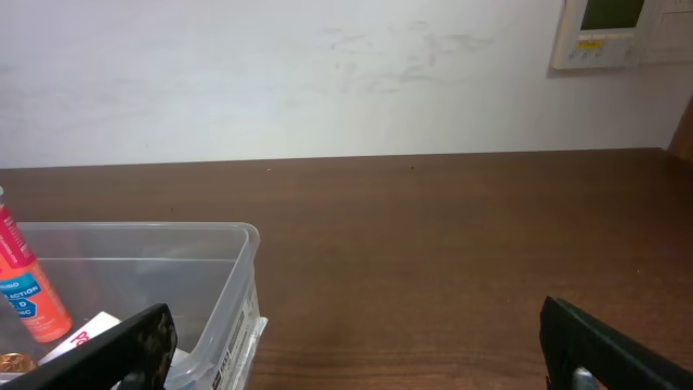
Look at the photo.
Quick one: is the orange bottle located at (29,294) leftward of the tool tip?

Yes

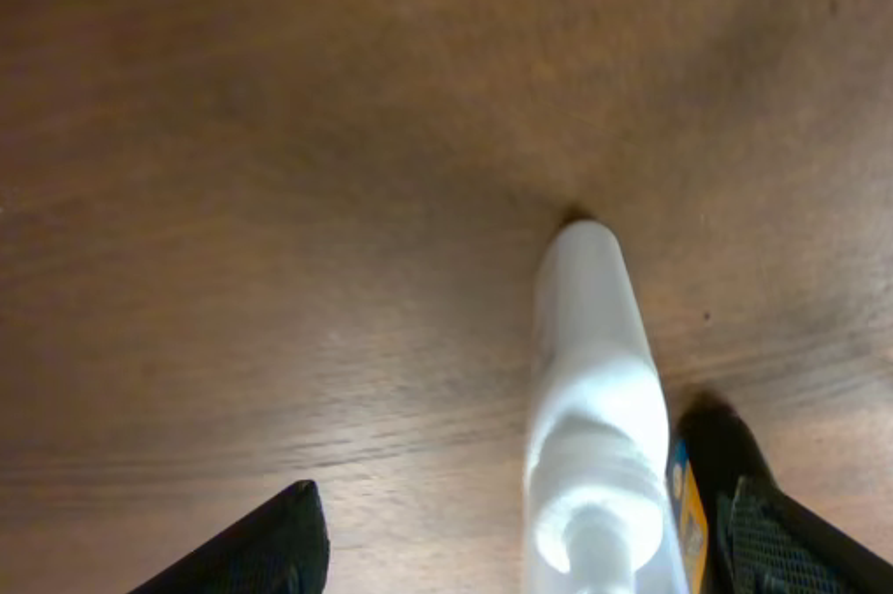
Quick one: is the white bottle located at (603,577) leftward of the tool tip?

No

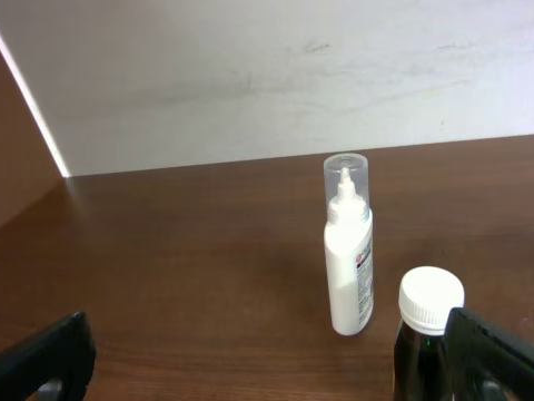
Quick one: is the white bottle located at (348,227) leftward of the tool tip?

No

